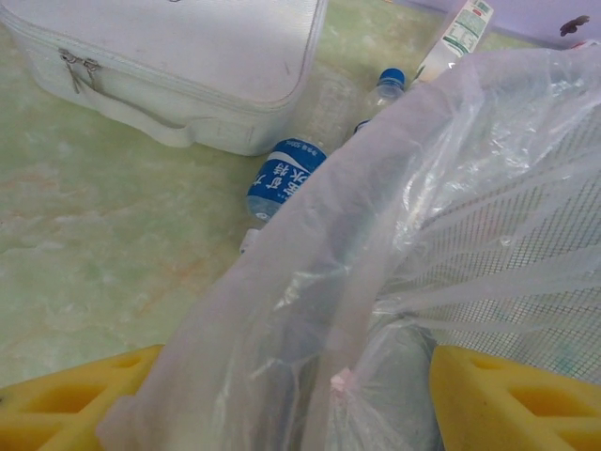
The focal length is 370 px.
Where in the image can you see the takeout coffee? no takeout coffee in view
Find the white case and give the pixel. 169,56
